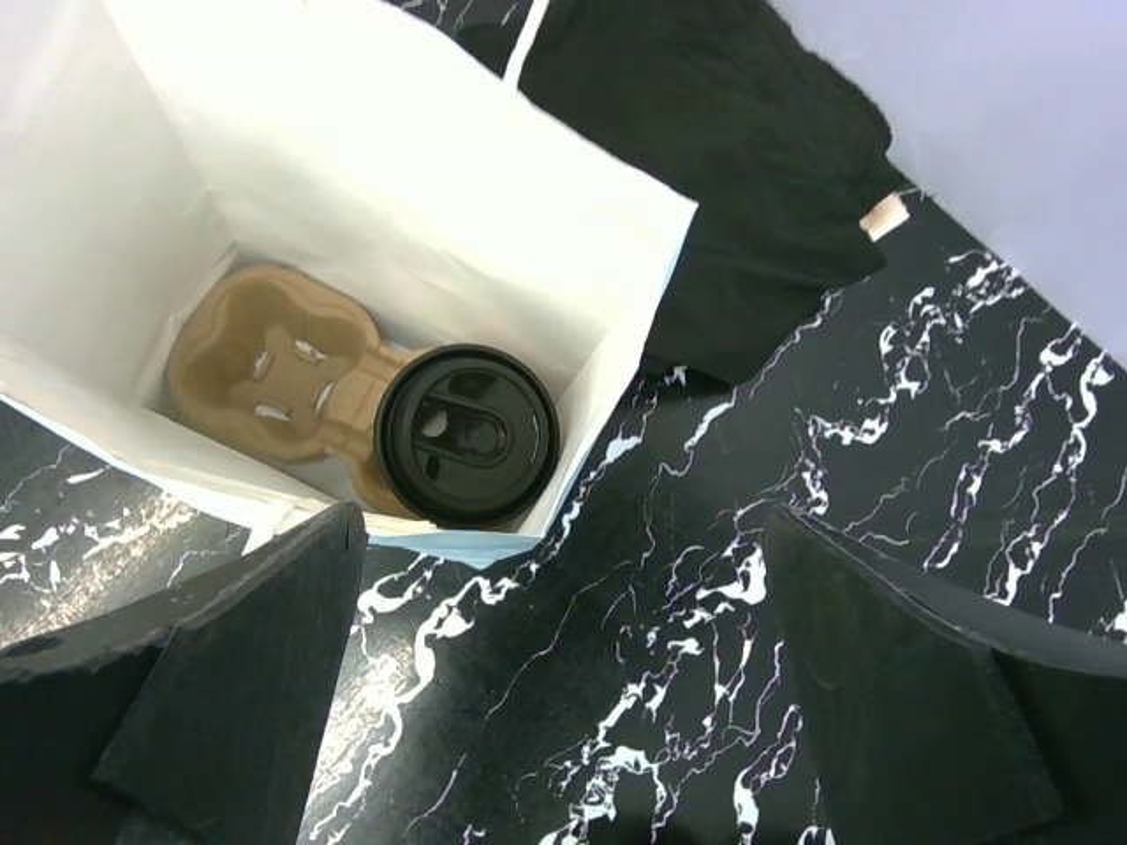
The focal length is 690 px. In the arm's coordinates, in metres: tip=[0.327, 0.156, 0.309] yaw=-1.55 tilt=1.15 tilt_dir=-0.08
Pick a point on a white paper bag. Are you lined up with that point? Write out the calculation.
White paper bag: pixel (189, 139)
Going straight down, the gripper lands at: (473, 586)
Gap right in the image ~ -0.139 m
Gap up in the image ~ 0.183 m
Image right, in the arm's axes = (cos(yaw), sin(yaw)) = (cos(-1.55), sin(-1.55)) = (0.021, -1.000)
Image up, in the arm's axes = (-sin(yaw), cos(yaw)) = (1.000, 0.021)
Move = gap right * image right + gap up * image up = -0.139 * (0.021, -1.000) + 0.183 * (1.000, 0.021) = (0.180, 0.143) m
New position = tip + move = (0.327, 0.156) + (0.180, 0.143) = (0.507, 0.299) m
Length of the move = sqrt(0.180**2 + 0.143**2) = 0.230 m
Lined up (within 0.02 m)? 0.230 >= 0.02, so no
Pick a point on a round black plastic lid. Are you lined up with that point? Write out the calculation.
Round black plastic lid: pixel (467, 423)
Going straight down, the gripper lands at: (473, 586)
Gap right in the image ~ -0.014 m
Gap up in the image ~ 0.067 m
Image right, in the arm's axes = (cos(yaw), sin(yaw)) = (cos(-1.55), sin(-1.55)) = (0.021, -1.000)
Image up, in the arm's axes = (-sin(yaw), cos(yaw)) = (1.000, 0.021)
Move = gap right * image right + gap up * image up = -0.014 * (0.021, -1.000) + 0.067 * (1.000, 0.021) = (0.067, 0.015) m
New position = tip + move = (0.327, 0.156) + (0.067, 0.015) = (0.394, 0.171) m
Length of the move = sqrt(0.067**2 + 0.015**2) = 0.069 m
Lined up (within 0.02 m)? 0.069 >= 0.02, so no
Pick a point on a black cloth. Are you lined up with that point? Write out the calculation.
Black cloth: pixel (701, 92)
Going straight down, the gripper lands at: (473, 586)
Gap right in the image ~ 0.141 m
Gap up in the image ~ 0.325 m
Image right, in the arm's axes = (cos(yaw), sin(yaw)) = (cos(-1.55), sin(-1.55)) = (0.021, -1.000)
Image up, in the arm's axes = (-sin(yaw), cos(yaw)) = (1.000, 0.021)
Move = gap right * image right + gap up * image up = 0.141 * (0.021, -1.000) + 0.325 * (1.000, 0.021) = (0.328, -0.134) m
New position = tip + move = (0.327, 0.156) + (0.328, -0.134) = (0.655, 0.022) m
Length of the move = sqrt(0.328**2 + (-0.134)**2) = 0.354 m
Lined up (within 0.02 m)? 0.354 >= 0.02, so no
